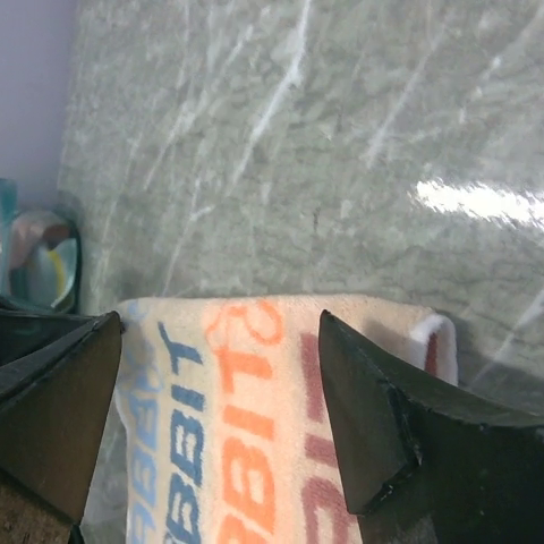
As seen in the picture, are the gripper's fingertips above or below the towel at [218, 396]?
above

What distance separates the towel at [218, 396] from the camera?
0.233 m

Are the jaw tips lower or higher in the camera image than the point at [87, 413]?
higher

